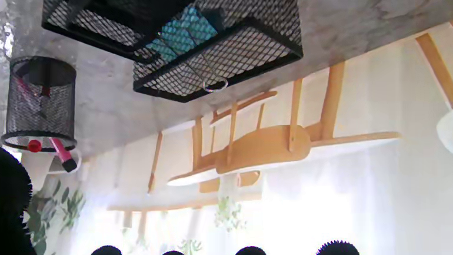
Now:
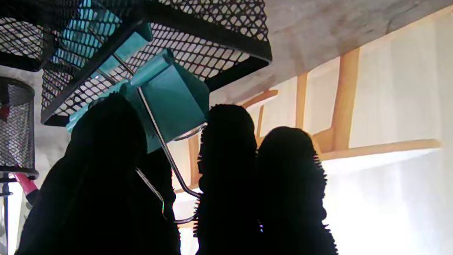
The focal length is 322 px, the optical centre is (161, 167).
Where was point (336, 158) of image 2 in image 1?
[322, 145]
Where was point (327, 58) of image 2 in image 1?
[320, 68]
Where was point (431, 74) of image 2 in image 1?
[397, 84]
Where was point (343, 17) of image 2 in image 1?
[335, 37]
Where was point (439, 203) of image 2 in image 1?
[397, 177]
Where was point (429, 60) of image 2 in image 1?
[396, 74]
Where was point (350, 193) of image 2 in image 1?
[333, 172]
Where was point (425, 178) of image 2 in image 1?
[388, 160]
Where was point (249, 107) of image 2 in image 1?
[250, 105]
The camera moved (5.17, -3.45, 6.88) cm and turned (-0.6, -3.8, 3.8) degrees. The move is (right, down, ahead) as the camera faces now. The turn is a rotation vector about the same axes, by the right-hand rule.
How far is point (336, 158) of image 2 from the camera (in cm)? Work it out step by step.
Same point in image 1: (322, 145)
Lens distortion: small
Corrected for the turn = (322, 145) rotated by (0.6, 3.8, -3.8) degrees = (348, 129)
Disparity in y = 129 - 158 = -29 px
Pixels from centre = 129 - 167 = -38 px
Depth = (focal length * move down - pixels from centre * move ahead) / disparity = (322 * (-3.45) - (-38) * 6.88) / (-29) = (-1110.9 - (-261.44)) / (-29) = -849.46 / (-29) = 29.3 cm
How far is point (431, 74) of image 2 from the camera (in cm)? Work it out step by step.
Same point in image 1: (397, 84)
Lens distortion: small
Corrected for the turn = (397, 84) rotated by (0.6, 3.8, -3.8) degrees = (426, 59)
Disparity in y = 59 - 74 = -15 px
Pixels from centre = 59 - 167 = -108 px
Depth = (focal length * move down - pixels from centre * move ahead) / disparity = (322 * (-3.45) - (-108) * 6.88) / (-15) = (-1110.9 - (-743.04)) / (-15) = -367.86 / (-15) = 24.5 cm
